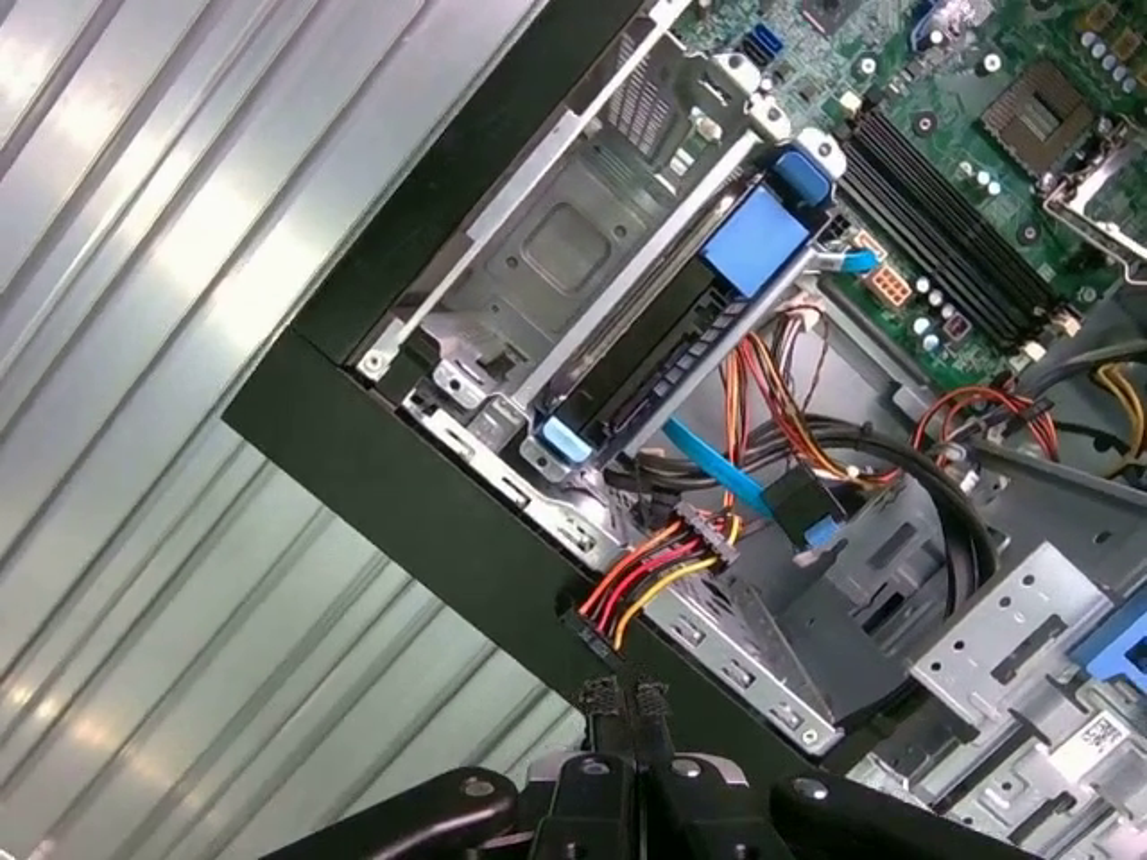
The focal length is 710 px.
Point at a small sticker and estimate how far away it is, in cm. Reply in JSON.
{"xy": [1081, 753], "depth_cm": 23.5}
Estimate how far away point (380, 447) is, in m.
0.206
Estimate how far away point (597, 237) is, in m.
0.360
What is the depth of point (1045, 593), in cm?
22.6
